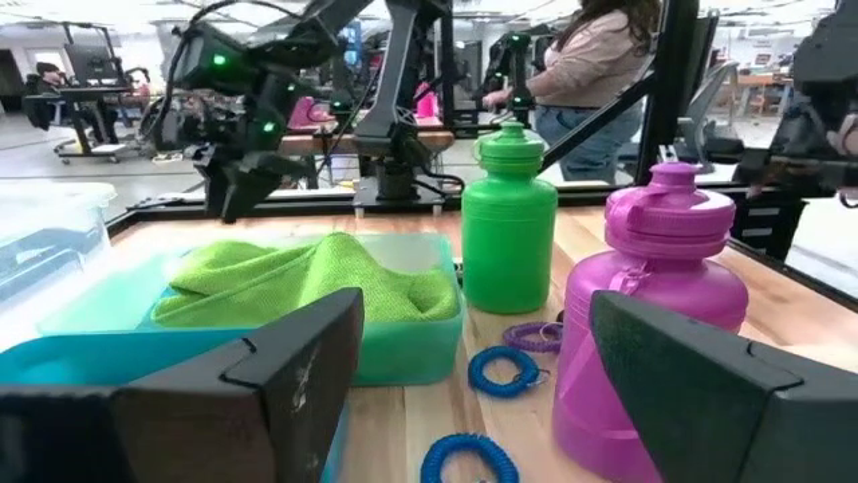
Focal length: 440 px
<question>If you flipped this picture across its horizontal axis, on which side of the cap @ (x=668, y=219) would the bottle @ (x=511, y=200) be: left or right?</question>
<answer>Left</answer>
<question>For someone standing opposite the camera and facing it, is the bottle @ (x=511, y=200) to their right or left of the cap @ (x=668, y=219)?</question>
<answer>Right</answer>
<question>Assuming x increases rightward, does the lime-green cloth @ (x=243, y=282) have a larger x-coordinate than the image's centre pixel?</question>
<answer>No</answer>
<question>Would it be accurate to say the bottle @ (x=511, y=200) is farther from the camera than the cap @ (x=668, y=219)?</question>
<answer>Yes</answer>
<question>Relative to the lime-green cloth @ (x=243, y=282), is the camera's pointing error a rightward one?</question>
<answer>Yes</answer>
